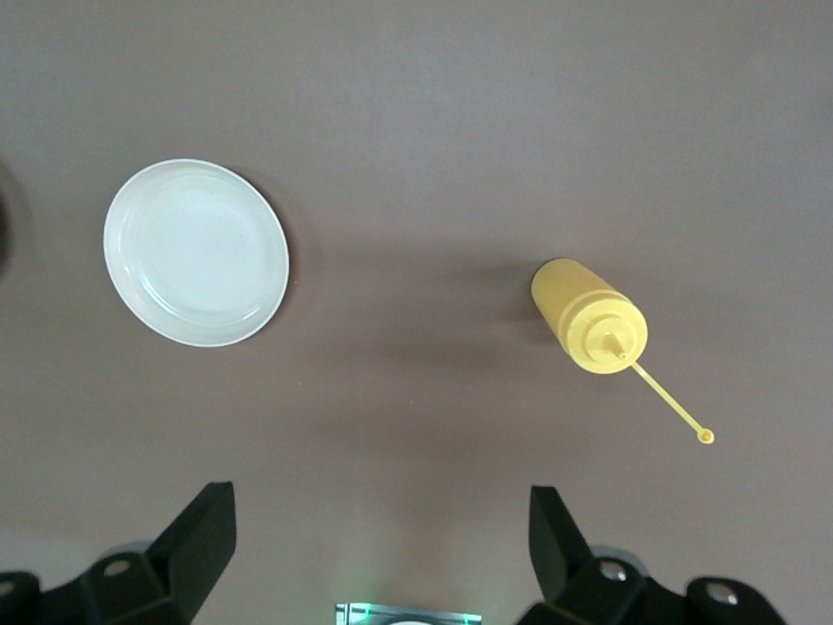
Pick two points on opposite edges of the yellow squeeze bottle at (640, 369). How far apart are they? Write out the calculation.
Actual size ≈ 22.2 cm
Endpoints: (540, 269), (712, 441)
Size in the image = √((712 - 540)² + (441 - 269)²) = 243 px
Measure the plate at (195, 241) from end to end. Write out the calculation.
Actual size ≈ 20.0 cm
Endpoints: (126, 182), (266, 322)
Size in the image = √((266 - 126)² + (322 - 182)²) = 198 px
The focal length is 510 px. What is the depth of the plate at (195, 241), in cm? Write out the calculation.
Depth = focal length · actual size / size in the image = 510 · 20.0 / 198 = 51.5 cm
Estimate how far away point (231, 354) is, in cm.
58.2
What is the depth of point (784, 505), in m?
0.60
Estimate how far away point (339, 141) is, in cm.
51.1
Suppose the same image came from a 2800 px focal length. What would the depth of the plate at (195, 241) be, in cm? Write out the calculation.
Depth = focal length · actual size / size in the image = 2800 · 20.0 / 198 = 282.8 cm
